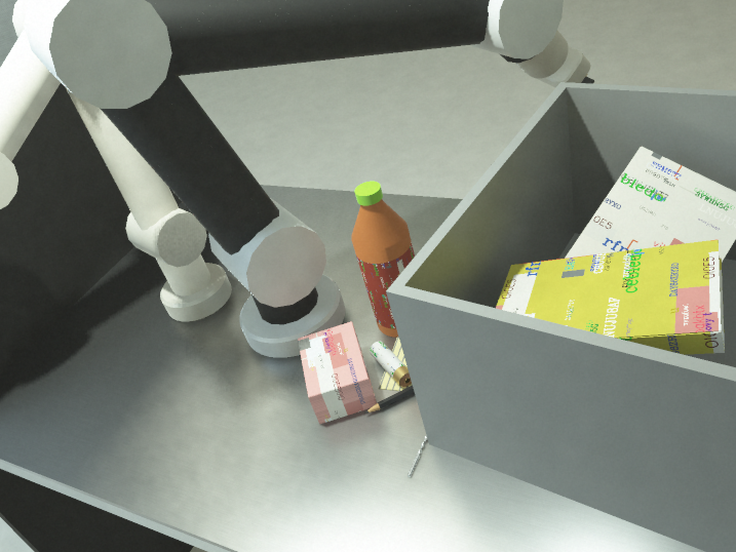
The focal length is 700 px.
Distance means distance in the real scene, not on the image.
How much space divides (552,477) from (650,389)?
0.184m

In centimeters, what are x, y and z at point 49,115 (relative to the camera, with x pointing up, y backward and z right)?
(23.9, -104.2, -47.4)

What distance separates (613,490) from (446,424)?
0.168m

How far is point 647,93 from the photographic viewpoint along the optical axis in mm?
783

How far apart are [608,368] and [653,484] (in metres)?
0.132

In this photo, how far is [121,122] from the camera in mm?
697

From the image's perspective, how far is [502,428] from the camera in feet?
2.142

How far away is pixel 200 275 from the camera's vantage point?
100.0 cm

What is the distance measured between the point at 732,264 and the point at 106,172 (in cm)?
93.1

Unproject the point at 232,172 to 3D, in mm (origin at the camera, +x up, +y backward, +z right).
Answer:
(113, -770, -149)

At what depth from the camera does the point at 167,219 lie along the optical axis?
0.921 m

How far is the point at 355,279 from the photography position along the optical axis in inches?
39.43

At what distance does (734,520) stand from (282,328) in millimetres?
543

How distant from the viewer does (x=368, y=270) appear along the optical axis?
0.829 metres

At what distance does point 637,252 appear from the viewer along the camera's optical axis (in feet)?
2.223

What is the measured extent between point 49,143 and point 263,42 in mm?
499

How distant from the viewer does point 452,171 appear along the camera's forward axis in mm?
2347

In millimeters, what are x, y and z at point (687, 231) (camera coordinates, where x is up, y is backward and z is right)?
(47, -739, 336)
